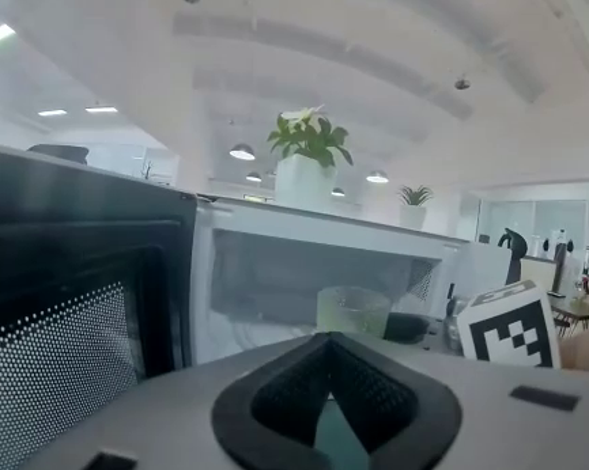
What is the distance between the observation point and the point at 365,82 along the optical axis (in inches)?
114.26

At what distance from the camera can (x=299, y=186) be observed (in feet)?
0.82

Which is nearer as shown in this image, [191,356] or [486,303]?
[486,303]

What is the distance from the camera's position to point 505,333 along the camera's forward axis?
0.08 meters

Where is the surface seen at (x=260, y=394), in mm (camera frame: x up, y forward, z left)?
(-51, 58, 12)

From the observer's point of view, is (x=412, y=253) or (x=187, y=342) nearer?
(x=187, y=342)

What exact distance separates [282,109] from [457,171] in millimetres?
4030

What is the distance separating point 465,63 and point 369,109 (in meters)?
2.02

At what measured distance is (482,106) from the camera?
7.707 feet

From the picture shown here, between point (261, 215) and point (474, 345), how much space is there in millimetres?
199

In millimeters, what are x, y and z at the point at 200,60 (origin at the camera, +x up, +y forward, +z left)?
(3070, 2883, 1784)

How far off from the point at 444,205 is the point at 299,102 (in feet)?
12.71

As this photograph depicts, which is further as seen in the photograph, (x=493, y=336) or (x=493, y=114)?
(x=493, y=114)

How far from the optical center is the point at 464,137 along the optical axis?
310.6 cm

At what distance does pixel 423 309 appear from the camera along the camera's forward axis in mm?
253

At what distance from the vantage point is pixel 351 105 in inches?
140.50

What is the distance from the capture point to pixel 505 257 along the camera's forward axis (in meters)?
0.20

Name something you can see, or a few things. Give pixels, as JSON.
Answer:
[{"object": "cup", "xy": [352, 309]}, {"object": "door", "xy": [23, 325]}]
